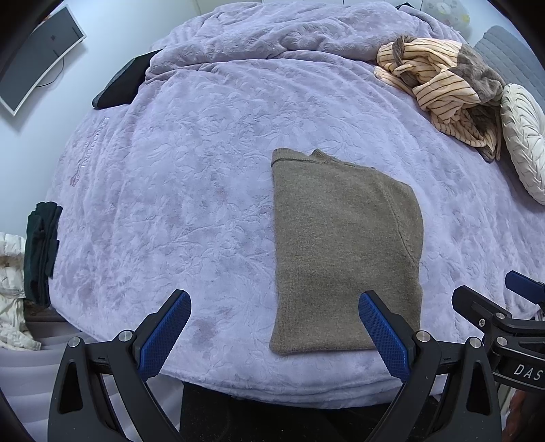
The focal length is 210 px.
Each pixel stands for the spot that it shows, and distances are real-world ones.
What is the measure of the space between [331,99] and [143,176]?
17.24 inches

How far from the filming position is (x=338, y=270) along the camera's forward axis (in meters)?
0.243

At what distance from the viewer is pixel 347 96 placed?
39.5cm

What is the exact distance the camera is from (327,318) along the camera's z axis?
9.14 inches

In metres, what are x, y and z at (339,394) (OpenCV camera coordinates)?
(0.102, 0.247, 0.231)

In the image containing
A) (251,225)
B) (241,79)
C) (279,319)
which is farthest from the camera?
(241,79)

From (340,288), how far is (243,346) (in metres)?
0.152

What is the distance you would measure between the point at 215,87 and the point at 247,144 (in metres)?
0.225

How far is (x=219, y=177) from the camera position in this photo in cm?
34.7

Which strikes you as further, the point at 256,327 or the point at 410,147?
the point at 410,147

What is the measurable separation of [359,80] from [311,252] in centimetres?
48.1

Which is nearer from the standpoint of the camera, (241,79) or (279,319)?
(279,319)

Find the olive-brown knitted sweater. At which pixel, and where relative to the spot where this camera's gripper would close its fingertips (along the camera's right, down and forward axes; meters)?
(344, 251), offset (0.090, -0.008, 0.119)

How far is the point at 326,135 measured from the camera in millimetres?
364

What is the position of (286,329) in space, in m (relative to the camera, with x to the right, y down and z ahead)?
(0.017, 0.117, 0.225)

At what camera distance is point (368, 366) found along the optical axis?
0.226m

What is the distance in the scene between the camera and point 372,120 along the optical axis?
37.3 cm

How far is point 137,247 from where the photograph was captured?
1.029ft
